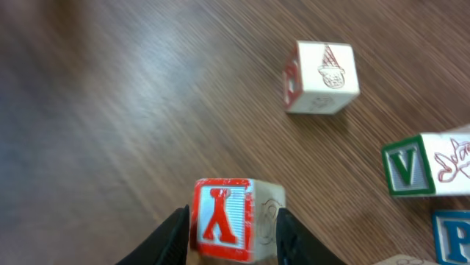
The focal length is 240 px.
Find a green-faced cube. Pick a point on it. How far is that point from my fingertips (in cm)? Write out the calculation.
Where the fingertips would meet: at (232, 219), depth: about 9.5 cm
Green-faced cube: at (427, 160), depth: about 11.3 cm
Forward = object depth - fingertip depth = 11.3 - 9.5 = 1.8 cm
Right of the fingertips: about 9.4 cm
Down from the fingertips: about -2.1 cm
Total distance = sqrt(forward^2 + right^2 + down^2) = sqrt(1.8^2 + 9.4^2 + (-2.1)^2) = 9.8 cm
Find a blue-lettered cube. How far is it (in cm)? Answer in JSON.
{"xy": [451, 221], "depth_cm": 12.4}
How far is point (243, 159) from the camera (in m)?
0.135
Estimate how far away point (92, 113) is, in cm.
13.4
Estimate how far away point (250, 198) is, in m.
0.089
